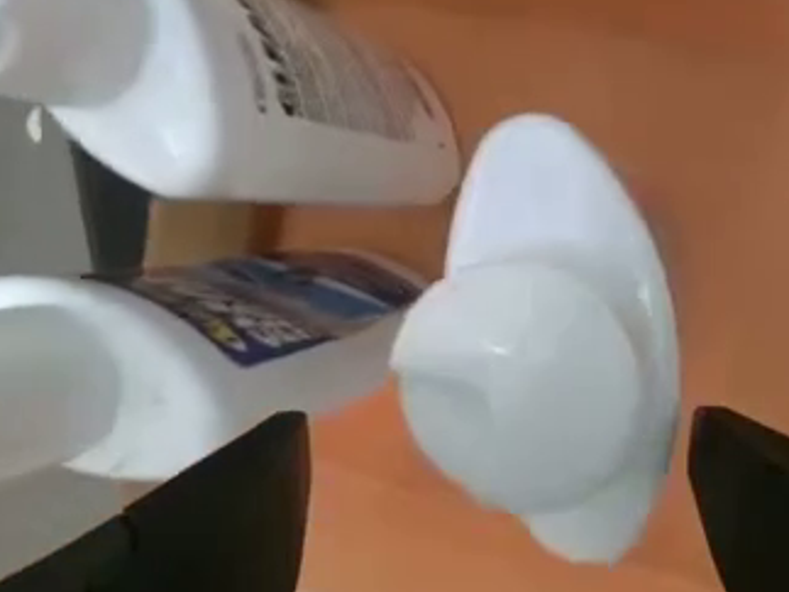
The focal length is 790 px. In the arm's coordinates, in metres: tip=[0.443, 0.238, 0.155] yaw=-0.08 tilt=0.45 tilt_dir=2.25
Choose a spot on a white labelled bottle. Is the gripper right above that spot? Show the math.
White labelled bottle: at (523, 380)
Where the gripper would land: (492, 434)
Offset right in the picture ≈ 0.005 m
Offset up in the picture ≈ 0.008 m
Picture right, in the arm's axes = (cos(yaw), sin(yaw)) = (cos(-0.08), sin(-0.08)) = (0.997, -0.080)
Picture up, in the arm's axes = (-sin(yaw), cos(yaw)) = (0.080, 0.997)
Move = offset right × picture right + offset up × picture up = 0.005 × (0.997, -0.080) + 0.008 × (0.080, 0.997) = (0.006, 0.008) m
Goal = tip + move = (0.443, 0.238) + (0.006, 0.008) = (0.449, 0.246) m
Distance to move = √(0.006² + 0.008²) = 0.010 m
Lined up (within 0.02 m)? 0.010 < 0.02, so yes
